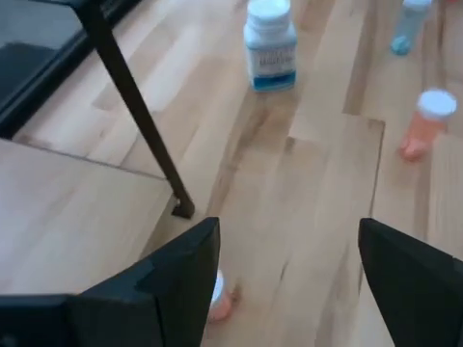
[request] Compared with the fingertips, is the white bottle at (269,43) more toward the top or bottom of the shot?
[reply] Top
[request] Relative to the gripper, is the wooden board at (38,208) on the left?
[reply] Yep
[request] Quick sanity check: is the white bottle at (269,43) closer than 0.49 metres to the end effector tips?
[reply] Yep
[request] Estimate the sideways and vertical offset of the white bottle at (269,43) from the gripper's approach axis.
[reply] 0.4 centimetres left / 7.2 centimetres up
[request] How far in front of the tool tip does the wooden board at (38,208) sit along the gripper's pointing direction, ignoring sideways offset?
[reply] 9.8 centimetres
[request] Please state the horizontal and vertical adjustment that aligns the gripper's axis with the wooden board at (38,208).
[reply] 16.7 centimetres left / 4.0 centimetres down
